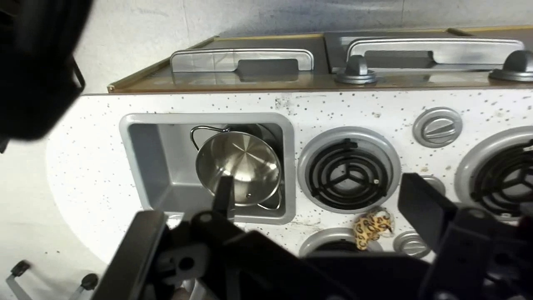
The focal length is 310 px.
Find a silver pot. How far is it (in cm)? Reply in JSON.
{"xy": [240, 166], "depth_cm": 45.0}
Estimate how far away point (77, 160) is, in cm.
48.4
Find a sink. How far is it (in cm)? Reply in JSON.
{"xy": [289, 174], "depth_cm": 43.2}
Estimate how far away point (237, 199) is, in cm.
47.7
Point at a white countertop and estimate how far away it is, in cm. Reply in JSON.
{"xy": [99, 166], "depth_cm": 48.2}
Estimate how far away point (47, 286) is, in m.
1.625
